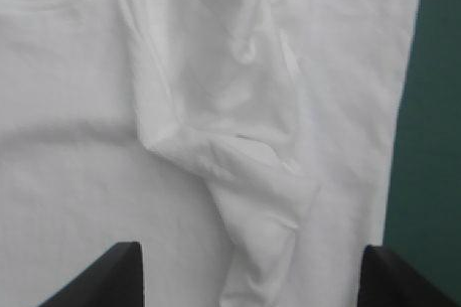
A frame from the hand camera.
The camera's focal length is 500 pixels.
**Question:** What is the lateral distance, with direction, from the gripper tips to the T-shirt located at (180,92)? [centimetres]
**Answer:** 3.4 centimetres left

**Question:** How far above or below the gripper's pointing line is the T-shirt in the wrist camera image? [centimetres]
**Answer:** 1.2 centimetres up

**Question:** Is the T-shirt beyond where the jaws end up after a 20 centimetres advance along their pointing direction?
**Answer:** no

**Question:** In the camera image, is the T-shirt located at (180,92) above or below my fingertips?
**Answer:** above

